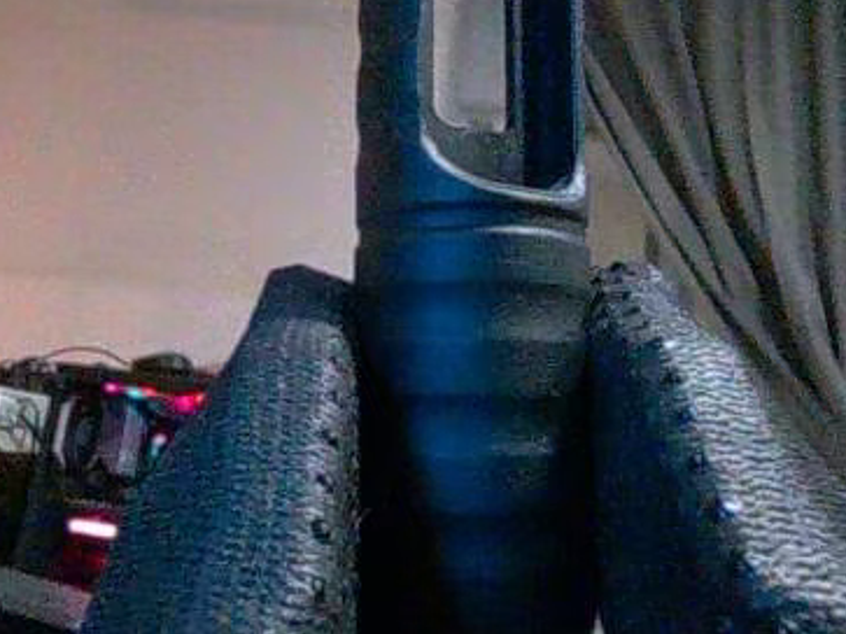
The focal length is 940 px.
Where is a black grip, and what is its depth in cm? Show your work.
Pixel: (474, 257)
Edge pixels: (359, 223), (582, 219)
Span in pixels = √((582 - 359)² + (223 - 219)²) = 223 px
True span ≈ 2.0 cm
Depth = focal length × true span / span in pixels = 940 × 2.0 / 223 = 8.4 cm
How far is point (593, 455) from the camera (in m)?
0.082
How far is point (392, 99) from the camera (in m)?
0.085
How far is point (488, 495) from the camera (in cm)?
7.9
